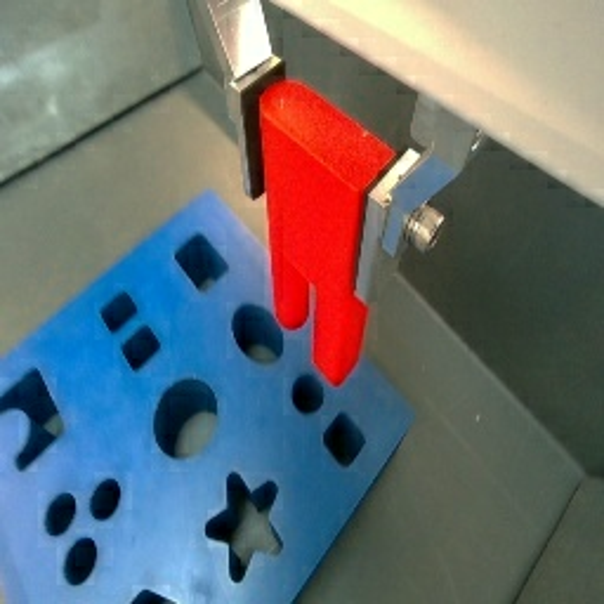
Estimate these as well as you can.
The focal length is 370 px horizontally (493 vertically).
Q1. Report the depth value at the spot at (489, 237).
A1. Around 10.8 in.

Q2. Compared with the spot at (220, 314), is the spot at (329, 503) farther from the camera?
A2. No.

Q3. Relative to the camera, is the spot at (529, 524) farther off than the spot at (583, 60)?
A3. Yes.

